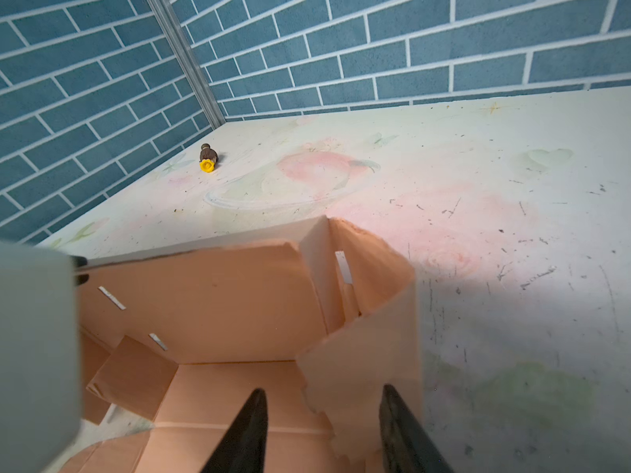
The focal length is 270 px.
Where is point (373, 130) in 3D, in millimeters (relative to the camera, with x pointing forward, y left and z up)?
(420, -91, 154)

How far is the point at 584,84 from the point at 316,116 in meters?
0.403

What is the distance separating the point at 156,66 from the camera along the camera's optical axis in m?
0.671

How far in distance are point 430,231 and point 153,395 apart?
242mm

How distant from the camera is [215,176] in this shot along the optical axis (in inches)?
19.09

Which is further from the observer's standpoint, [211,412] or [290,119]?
[290,119]

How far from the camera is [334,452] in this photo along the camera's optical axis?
0.432 feet

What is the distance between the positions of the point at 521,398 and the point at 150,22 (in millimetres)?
897

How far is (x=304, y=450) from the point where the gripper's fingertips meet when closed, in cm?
7.2

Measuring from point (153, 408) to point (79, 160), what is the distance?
24.42 inches

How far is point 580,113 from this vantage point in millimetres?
289

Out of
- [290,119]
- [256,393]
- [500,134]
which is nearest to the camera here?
[256,393]

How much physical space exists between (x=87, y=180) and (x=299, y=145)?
1.617ft

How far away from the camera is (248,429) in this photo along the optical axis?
0.235 feet

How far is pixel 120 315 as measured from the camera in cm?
16.9

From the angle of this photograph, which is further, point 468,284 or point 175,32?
point 175,32

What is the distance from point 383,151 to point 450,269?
209mm

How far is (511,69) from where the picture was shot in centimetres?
35.7

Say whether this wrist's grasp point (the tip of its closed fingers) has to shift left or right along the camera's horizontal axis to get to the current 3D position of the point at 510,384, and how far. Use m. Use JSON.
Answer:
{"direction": "right", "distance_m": 0.100}

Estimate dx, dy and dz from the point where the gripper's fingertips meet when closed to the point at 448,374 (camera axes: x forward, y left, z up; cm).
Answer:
(5.3, -7.4, -1.8)

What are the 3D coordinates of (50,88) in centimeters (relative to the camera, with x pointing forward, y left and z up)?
(53.7, 51.3, 26.8)

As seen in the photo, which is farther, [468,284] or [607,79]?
[607,79]

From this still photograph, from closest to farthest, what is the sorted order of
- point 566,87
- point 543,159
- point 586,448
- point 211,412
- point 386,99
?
point 586,448 → point 211,412 → point 543,159 → point 566,87 → point 386,99

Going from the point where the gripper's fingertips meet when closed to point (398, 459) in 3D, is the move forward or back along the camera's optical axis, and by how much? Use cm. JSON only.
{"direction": "back", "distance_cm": 2.4}

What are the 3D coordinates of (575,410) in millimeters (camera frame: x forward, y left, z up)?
(118, -121, -76)

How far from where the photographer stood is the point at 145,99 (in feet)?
2.170

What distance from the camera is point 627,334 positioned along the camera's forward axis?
0.440 feet
